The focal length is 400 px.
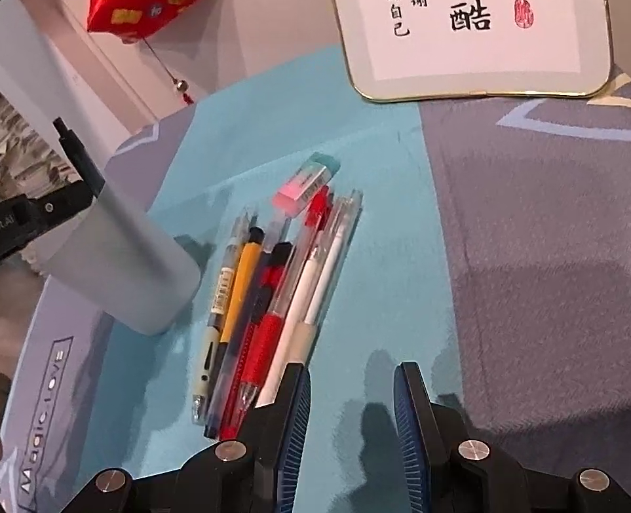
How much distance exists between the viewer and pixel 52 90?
61.6 centimetres

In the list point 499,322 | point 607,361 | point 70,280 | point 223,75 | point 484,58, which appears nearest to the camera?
point 607,361

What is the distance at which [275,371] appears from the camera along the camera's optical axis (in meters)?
0.189

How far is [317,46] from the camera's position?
594 mm

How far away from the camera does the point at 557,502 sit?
5.9cm

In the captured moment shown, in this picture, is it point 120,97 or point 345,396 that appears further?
point 120,97

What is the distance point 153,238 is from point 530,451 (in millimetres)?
226

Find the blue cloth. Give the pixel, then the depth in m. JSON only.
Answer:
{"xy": [200, 190], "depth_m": 0.332}

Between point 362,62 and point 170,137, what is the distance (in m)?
0.260

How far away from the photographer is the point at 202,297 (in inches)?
10.09

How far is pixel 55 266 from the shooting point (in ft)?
0.630

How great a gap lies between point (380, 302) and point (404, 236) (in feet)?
0.130

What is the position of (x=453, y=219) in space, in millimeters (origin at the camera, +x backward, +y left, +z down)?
(-201, -72, -20)

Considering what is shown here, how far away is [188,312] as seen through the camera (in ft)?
0.832

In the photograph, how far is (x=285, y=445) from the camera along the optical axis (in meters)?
0.085

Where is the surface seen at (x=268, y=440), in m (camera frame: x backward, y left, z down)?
(-0.084, 0.011, 0.041)

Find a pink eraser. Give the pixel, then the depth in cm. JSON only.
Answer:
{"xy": [302, 187], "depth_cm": 25.7}

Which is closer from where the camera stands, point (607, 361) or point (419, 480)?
point (419, 480)

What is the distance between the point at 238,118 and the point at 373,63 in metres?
0.162
